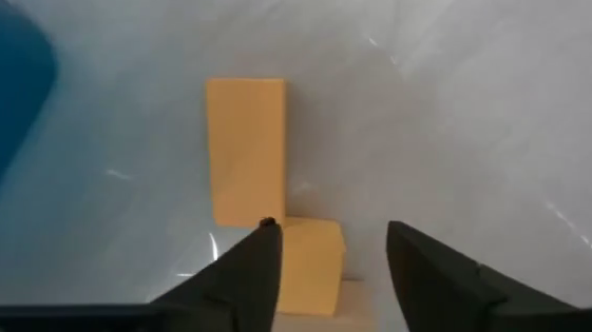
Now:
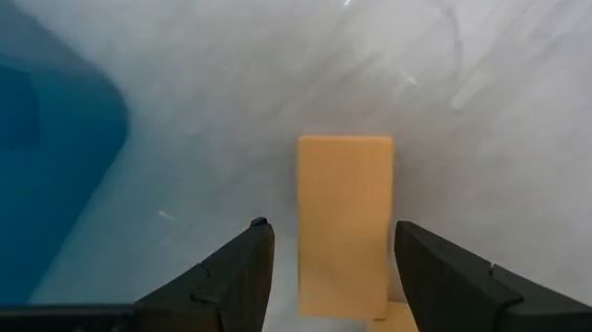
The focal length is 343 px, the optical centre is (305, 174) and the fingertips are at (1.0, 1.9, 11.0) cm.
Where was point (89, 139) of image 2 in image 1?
[18, 84]
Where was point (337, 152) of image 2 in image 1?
[237, 91]
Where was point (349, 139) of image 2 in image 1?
[250, 81]
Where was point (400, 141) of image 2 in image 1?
[298, 84]
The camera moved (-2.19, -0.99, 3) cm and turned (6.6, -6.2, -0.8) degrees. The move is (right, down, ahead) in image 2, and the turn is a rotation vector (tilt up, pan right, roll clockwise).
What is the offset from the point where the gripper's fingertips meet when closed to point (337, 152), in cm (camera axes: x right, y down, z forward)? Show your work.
Match in image 1: (237, 91)
Lens distortion: small
With the camera's turn undone = (237, 91) rotated by (-6.6, 6.2, 0.8) degrees = (277, 132)
Shift in x = 277 - 337 = -60 px
Pixels from centre = 277 - 305 = -28 px
Depth = (focal length * move right - pixels from centre * move ahead) / shift = (343 * (-2.19) - (-28) * 3) / (-60) = (-751.17 - (-84)) / (-60) = -667.17 / (-60) = 11.1 cm
Right of the camera = (x - centre x) * depth / focal length = (337 - 305) * 11.1 / 343 = 1.0 cm
Down from the camera = (y - centre y) * depth / focal length = (152 - 174) * 11.1 / 343 = -0.7 cm
From the fingertips = (right, down, depth) - fingertips = (1.0, -0.7, 11.1) - (1.0, 1.9, 11.0) = (0.0, -2.6, 0.1) cm
Between the fingers? no
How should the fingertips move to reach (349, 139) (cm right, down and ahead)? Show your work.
Match in image 1: (250, 81)
Lens distortion: small
With the camera's turn undone = (250, 81) rotated by (-6.6, 6.2, 0.8) degrees = (289, 123)
Shift in x = 289 - 349 = -60 px
Pixels from centre = 289 - 305 = -16 px
Depth = (focal length * move right - pixels from centre * move ahead) / shift = (343 * (-2.19) - (-16) * 3) / (-60) = (-751.17 - (-48)) / (-60) = -703.17 / (-60) = 11.7 cm
Right of the camera = (x - centre x) * depth / focal length = (349 - 305) * 11.7 / 343 = 1.5 cm
Down from the camera = (y - centre y) * depth / focal length = (139 - 174) * 11.7 / 343 = -1.2 cm
From the fingertips = (right, down, depth) - fingertips = (1.5, -1.2, 11.7) - (1.0, 1.9, 11.0) = (0.5, -3.1, 0.7) cm
Between the fingers? no
